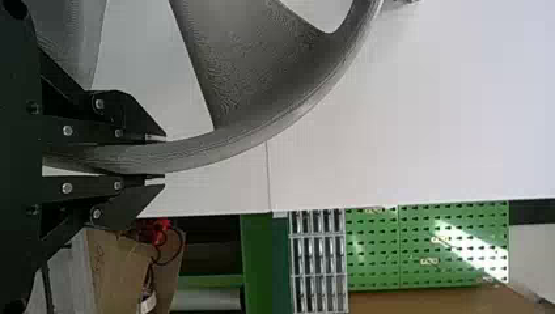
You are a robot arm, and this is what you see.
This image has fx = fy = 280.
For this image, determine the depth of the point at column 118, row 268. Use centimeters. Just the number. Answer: 72.5
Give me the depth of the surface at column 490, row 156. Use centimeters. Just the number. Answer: 37.8
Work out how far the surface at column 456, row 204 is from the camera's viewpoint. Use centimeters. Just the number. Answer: 124.7
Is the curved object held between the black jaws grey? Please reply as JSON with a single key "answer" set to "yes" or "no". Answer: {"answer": "yes"}
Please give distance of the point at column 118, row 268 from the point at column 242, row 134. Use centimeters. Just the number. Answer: 77.5
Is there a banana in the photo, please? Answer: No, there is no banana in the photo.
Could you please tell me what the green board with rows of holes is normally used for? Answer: Hanging or storing tools
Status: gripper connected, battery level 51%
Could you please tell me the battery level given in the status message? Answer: 51%
